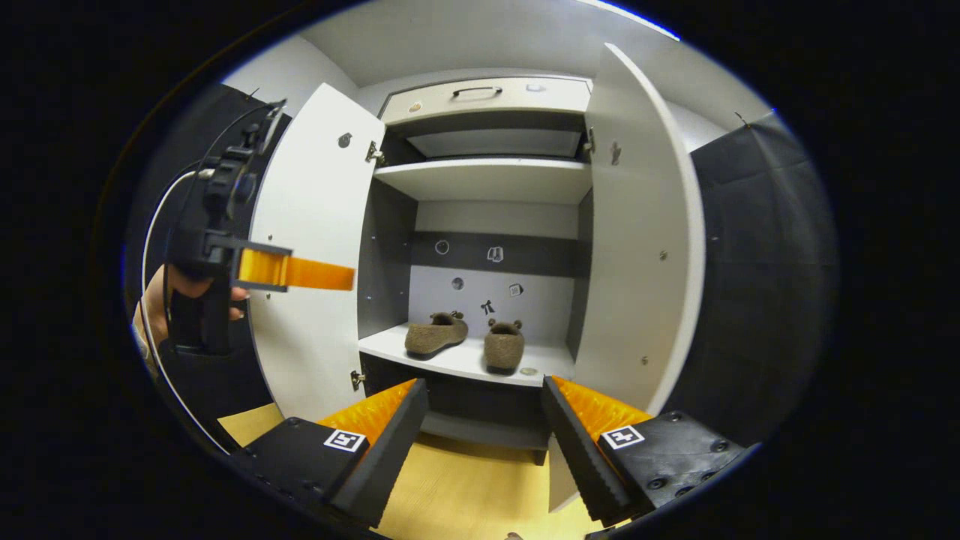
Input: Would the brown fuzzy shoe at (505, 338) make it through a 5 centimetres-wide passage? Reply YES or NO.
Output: NO.
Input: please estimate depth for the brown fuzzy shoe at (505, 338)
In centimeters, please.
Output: ~40 centimetres.
